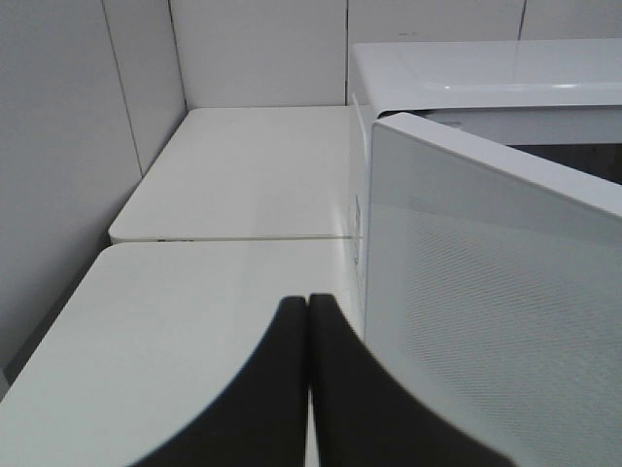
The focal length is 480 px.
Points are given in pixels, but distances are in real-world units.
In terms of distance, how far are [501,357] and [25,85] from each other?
1.859 ft

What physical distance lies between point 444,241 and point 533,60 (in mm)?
218

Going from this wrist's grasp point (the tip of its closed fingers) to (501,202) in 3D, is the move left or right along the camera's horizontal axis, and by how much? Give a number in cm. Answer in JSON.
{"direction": "right", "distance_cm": 10.8}

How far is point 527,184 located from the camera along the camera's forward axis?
253mm

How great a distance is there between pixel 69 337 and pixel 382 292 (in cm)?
34.8

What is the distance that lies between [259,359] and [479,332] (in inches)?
10.70

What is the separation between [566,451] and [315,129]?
2.780 feet

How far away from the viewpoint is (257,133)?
105.4 centimetres

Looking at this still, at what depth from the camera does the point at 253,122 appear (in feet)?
3.673

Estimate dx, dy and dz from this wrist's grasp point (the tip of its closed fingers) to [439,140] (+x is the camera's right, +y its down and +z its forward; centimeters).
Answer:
(7.9, -7.5, 17.2)

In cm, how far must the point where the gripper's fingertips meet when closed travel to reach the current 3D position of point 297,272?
49.1

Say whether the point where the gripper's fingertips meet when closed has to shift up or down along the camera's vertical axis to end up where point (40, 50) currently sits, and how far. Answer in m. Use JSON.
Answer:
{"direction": "up", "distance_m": 0.228}

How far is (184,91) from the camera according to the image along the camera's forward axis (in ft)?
3.785

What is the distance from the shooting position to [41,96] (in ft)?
1.928

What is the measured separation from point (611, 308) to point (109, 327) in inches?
18.85

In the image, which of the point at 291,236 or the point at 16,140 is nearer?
the point at 16,140

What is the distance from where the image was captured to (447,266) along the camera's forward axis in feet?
1.086

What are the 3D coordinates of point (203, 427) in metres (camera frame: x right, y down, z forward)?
(-0.015, 0.030, 0.068)

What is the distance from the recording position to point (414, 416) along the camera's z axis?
0.069 m

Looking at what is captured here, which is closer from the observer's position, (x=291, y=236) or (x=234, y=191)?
(x=291, y=236)

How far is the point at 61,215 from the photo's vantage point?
0.633m

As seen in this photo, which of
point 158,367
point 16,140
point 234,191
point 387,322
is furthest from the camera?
point 234,191

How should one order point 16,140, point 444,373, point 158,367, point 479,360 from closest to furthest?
1. point 479,360
2. point 444,373
3. point 158,367
4. point 16,140

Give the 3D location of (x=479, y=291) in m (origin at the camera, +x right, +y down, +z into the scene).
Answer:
(0.111, 0.051, 0.313)

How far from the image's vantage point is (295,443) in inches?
2.49

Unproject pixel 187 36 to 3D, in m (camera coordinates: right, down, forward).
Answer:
(-0.274, -0.394, 1.081)

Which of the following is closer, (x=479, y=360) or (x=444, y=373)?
(x=479, y=360)
